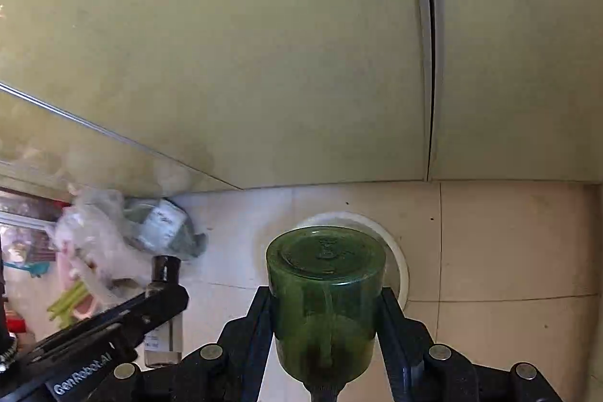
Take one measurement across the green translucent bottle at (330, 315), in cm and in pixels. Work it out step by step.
True size ≈ 3.8 cm
Endpoints: (276, 323), (377, 310)
Size in the image = √((377 - 276)² + (323 - 310)²) = 102 px
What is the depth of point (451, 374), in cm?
6.6
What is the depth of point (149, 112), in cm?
27.1
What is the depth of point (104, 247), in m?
0.447
